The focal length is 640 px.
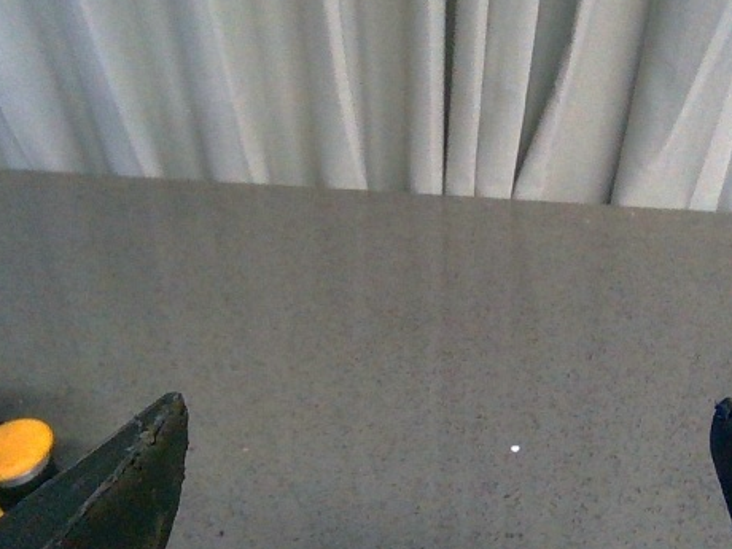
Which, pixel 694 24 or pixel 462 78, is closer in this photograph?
pixel 694 24

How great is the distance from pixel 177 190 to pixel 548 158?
424 millimetres

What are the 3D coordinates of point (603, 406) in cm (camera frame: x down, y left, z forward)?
(8.9, -15.9, 41.6)

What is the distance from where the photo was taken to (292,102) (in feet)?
2.297

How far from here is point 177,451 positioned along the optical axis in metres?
0.097

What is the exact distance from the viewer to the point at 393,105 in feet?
2.183

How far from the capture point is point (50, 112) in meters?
0.779

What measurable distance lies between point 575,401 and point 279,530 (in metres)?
0.208

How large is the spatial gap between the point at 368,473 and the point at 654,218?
414 mm

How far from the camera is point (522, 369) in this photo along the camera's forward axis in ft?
1.487

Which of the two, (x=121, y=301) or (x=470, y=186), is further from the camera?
(x=470, y=186)

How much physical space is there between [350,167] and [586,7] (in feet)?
0.974

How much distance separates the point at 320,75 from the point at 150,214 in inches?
9.45

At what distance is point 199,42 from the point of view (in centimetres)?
66.4

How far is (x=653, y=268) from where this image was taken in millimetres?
550

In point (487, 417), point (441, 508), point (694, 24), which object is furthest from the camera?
point (694, 24)

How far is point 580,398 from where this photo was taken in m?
0.424

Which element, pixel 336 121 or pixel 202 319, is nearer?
pixel 202 319

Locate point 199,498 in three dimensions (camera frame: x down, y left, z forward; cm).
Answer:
(13.3, 9.8, 38.0)

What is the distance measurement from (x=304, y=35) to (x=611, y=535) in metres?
0.533

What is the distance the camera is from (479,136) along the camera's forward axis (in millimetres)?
641

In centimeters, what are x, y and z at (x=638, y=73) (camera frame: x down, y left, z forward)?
(-18.5, -25.1, 56.9)

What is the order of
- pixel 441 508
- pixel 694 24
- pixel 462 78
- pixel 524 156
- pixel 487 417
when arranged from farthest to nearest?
pixel 524 156 > pixel 462 78 > pixel 694 24 > pixel 487 417 > pixel 441 508
